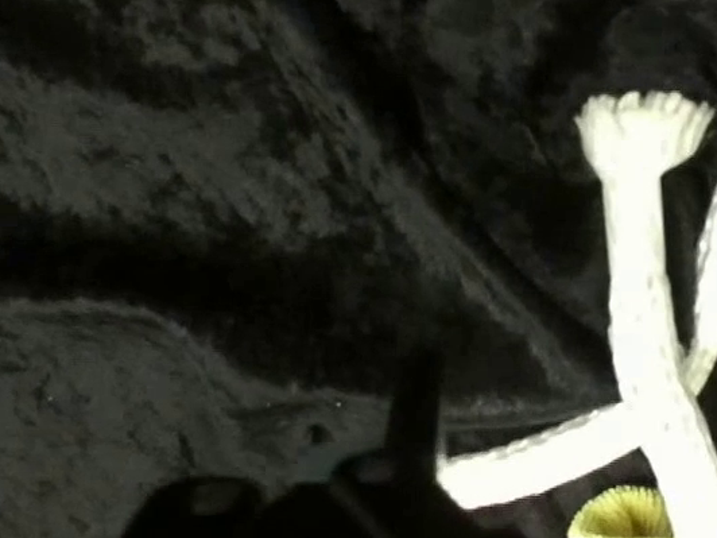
Can you tell how far the point at 266,372 is from the camera? (in centimeters)
26.0
How far from the camera would you say the point at 600,368 is? (in centimeters)
21.2
Give me the range from the camera to the point at 11,467. (in centimeters)
35.7
Tell me how far into the scene the point at 324,92 sits, measured from the camera. (in centimeters)
23.4
What depth does the camera see the point at 322,18 at? (in centimeters)
22.6
How much distance separates the camera from the point at 365,135? (in centimeters)
22.9
What depth would a depth sensor at the camera report for the point at 283,367? (in centimeters)
26.0
How far do you reckon the point at 600,368 is from the point at 283,367? (in centimeters)
8.7
